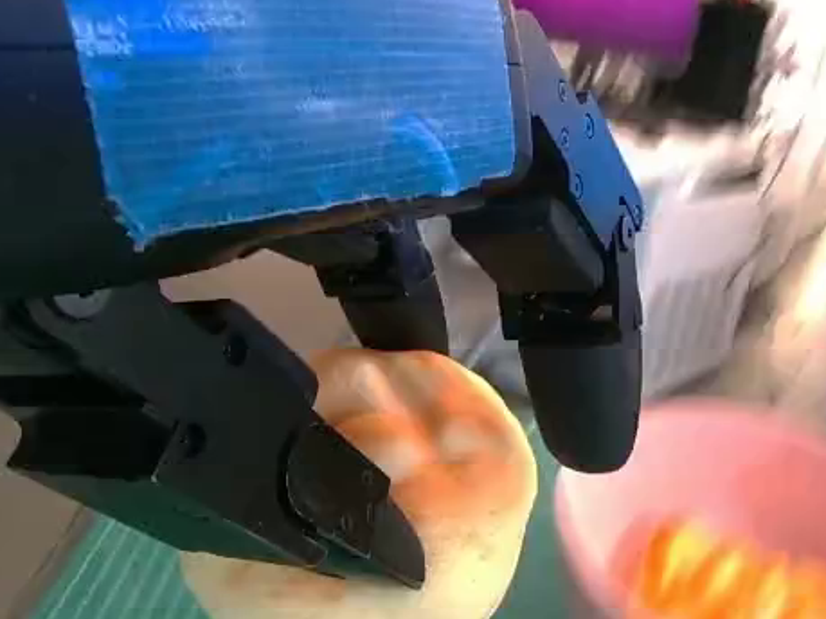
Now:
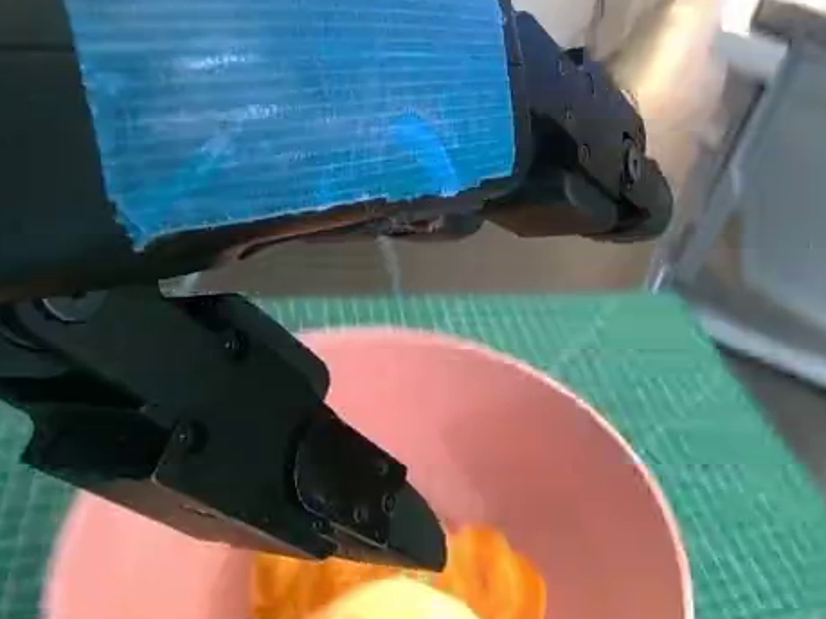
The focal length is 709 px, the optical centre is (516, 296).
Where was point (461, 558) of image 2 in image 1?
[811, 583]
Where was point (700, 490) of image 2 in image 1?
out of view
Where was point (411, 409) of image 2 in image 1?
[738, 478]
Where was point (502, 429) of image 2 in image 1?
[818, 498]
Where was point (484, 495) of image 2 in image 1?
[803, 558]
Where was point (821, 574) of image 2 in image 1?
out of view
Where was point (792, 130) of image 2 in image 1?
out of view
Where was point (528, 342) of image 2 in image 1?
hidden
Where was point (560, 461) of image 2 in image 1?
out of view
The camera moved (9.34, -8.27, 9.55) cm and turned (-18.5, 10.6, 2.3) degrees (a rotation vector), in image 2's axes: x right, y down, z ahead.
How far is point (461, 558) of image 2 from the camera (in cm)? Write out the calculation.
Match in image 1: (811, 583)
Lens distortion: small
Corrected for the turn = (811, 583) rotated by (18.5, -10.6, -2.3) degrees = (657, 323)
Shift in y = 323 - 558 = -235 px
Pixels from centre = 323 - 296 = 27 px
Depth = (focal length * move down - pixels from centre * move ahead) / shift = (709 * (-8.27) - 27 * 9.55) / (-235) = (-5863.43 - 257.85) / (-235) = -6121.28 / (-235) = 26.0 cm
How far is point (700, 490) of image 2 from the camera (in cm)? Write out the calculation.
Match in image 1: out of view, so can't triangulate
Depth by eye ~ 38.8 cm
